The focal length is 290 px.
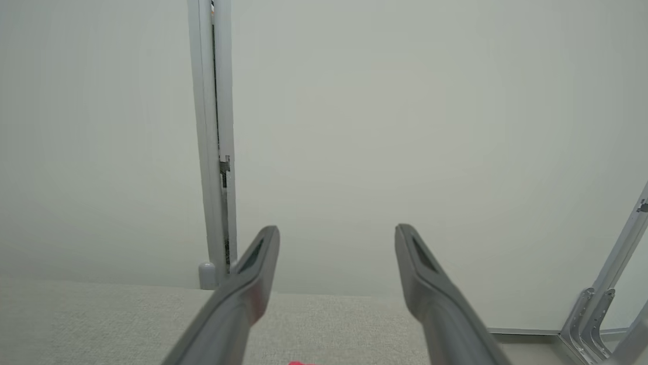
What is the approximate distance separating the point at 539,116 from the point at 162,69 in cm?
75.0

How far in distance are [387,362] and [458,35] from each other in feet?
1.81

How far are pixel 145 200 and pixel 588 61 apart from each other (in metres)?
0.95

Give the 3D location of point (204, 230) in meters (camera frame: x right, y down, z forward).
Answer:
(-0.274, 0.109, 0.668)

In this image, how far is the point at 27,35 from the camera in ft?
1.66

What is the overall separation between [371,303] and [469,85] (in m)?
0.45

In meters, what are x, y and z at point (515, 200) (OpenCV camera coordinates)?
(0.443, 0.043, 0.647)

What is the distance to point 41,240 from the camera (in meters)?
0.65

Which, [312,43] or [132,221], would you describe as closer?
[312,43]

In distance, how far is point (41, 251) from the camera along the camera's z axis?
661 millimetres

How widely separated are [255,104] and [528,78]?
540 mm

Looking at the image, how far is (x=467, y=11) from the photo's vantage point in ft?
1.68

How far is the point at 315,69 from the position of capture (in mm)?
555

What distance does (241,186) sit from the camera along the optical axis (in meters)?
0.64

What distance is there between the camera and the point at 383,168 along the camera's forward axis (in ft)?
2.06

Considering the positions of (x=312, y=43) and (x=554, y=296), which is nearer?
(x=312, y=43)

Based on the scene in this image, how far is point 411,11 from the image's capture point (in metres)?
0.52

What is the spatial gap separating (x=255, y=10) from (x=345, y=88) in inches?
8.40

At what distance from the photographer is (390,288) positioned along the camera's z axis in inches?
29.14

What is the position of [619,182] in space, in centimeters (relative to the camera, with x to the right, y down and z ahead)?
(69.7, 0.1, 63.4)

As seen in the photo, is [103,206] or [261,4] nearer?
[261,4]
